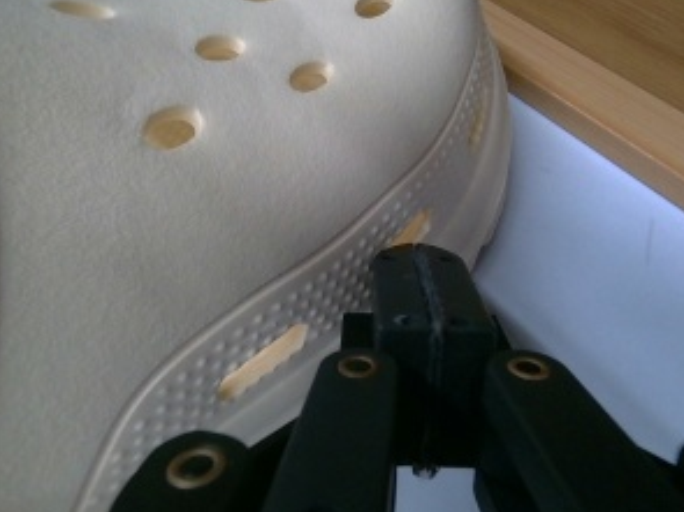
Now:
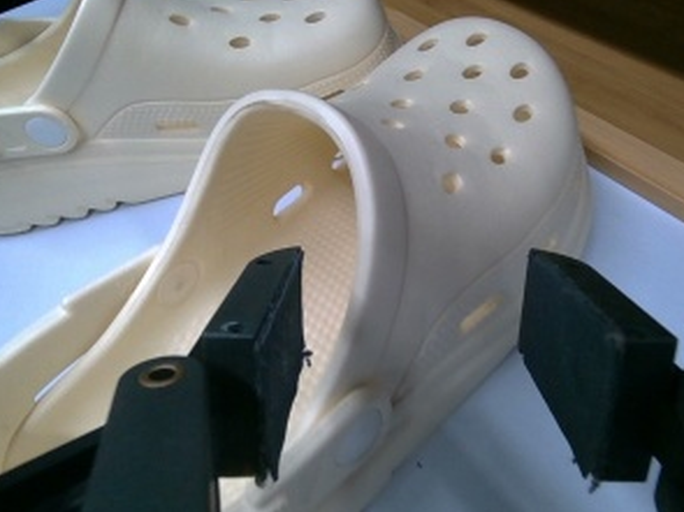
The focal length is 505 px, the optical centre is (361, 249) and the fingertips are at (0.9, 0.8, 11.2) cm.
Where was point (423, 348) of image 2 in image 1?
[120, 431]
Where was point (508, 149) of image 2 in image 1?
[333, 64]
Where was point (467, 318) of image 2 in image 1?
[238, 368]
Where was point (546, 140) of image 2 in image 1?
[411, 48]
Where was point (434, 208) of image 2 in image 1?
[100, 180]
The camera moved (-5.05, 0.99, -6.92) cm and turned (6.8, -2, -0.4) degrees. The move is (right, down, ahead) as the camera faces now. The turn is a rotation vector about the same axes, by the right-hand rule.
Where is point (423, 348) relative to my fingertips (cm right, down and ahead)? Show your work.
In image 1: (120, 431)
Lens distortion: small
Corrected for the turn = (120, 431) rotated by (-6.8, 2, 0.4) degrees = (128, 497)
Parallax in x = 128 - 423 = -295 px
Pixels from centre = 128 - 361 = -233 px
Depth = (focal length * move right - pixels from centre * move ahead) / parallax = (505 * (-5.05) - (-233) * (-6.92)) / (-295) = (-2550.25 - 1612.36) / (-295) = -4162.61 / (-295) = 14.1 cm
Right of the camera = (x - centre x) * depth / focal length = (423 - 361) * 14.1 / 505 = 1.7 cm
Down from the camera = (y - centre y) * depth / focal length = (348 - 249) * 14.1 / 505 = 2.8 cm
Offset = (right, down, depth) - fingertips = (1.7, 2.8, 14.1) - (0.9, 0.8, 11.2) = (0.8, 2.0, 2.9) cm
If I closed now, would that point be between the fingertips? no
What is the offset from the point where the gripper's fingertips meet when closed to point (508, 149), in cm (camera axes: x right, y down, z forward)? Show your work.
In image 1: (333, 64)
Lens distortion: small
Corrected for the turn = (333, 64) rotated by (-6.8, 2, 0.4) degrees = (352, 130)
Parallax in x = 352 - 508 = -156 px
Pixels from centre = 352 - 361 = -9 px
Depth = (focal length * move right - pixels from centre * move ahead) / parallax = (505 * (-5.05) - (-9) * (-6.92)) / (-156) = (-2550.25 - 62.28) / (-156) = -2612.53 / (-156) = 16.7 cm
Right of the camera = (x - centre x) * depth / focal length = (508 - 361) * 16.7 / 505 = 4.9 cm
Down from the camera = (y - centre y) * depth / focal length = (149 - 249) * 16.7 / 505 = -3.3 cm
Offset = (right, down, depth) - fingertips = (4.9, -3.3, 16.7) - (0.9, 0.8, 11.2) = (4.0, -4.1, 5.5) cm
If I closed now, would that point be between the fingertips? no
